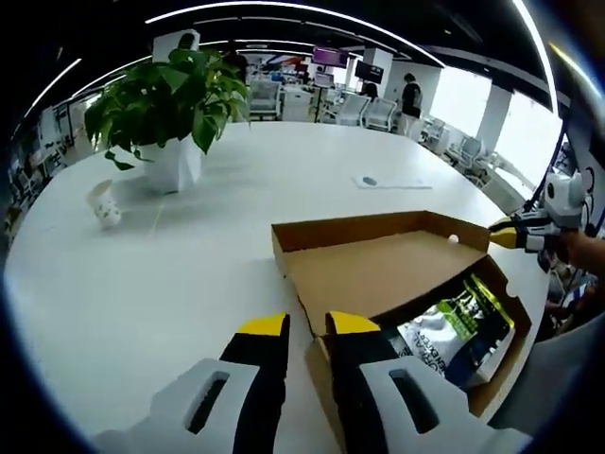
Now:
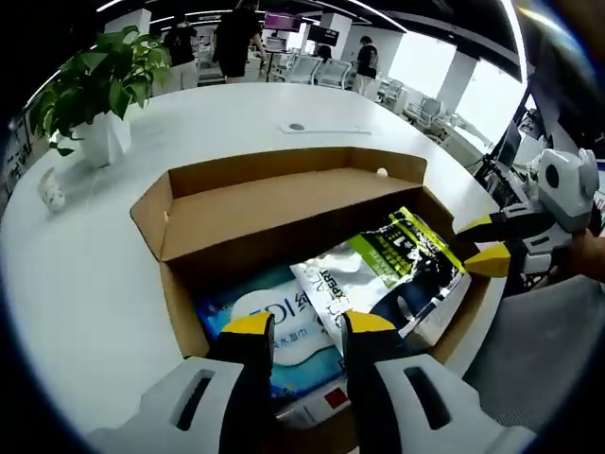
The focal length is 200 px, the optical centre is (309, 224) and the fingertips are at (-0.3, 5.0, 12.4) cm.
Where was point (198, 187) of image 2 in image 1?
[303, 245]
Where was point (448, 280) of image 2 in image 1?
[501, 333]
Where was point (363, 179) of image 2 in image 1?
[440, 246]
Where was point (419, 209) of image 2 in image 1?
[482, 274]
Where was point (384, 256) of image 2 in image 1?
[461, 318]
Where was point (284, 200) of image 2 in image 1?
[386, 267]
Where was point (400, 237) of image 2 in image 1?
[471, 302]
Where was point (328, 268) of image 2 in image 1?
[423, 328]
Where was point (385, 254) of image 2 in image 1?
[461, 316]
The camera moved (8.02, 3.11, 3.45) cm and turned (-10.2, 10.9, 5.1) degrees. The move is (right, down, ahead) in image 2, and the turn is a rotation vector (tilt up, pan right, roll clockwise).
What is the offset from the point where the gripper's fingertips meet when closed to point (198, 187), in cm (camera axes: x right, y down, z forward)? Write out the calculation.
Same point in image 1: (303, 245)
Lens distortion: too large to triangulate
Estimated depth ≈ 22.7 cm
Right of the camera ≈ -14.2 cm
Down from the camera ≈ -4.8 cm
Offset = (right, down, depth) − fingertips = (-14.2, -4.8, 22.7) − (-0.3, 5.0, 12.4) = (-13.9, -9.8, 10.3) cm
Between the fingers? no
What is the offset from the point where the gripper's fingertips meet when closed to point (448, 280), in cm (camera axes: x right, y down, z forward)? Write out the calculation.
Same point in image 1: (501, 333)
Lens distortion: too large to triangulate
Estimated depth ≈ 15.9 cm
Right of the camera ≈ 13.9 cm
Down from the camera ≈ 5.5 cm
Offset = (right, down, depth) − fingertips = (13.9, 5.5, 15.9) − (-0.3, 5.0, 12.4) = (14.2, 0.5, 3.5) cm
Between the fingers? no
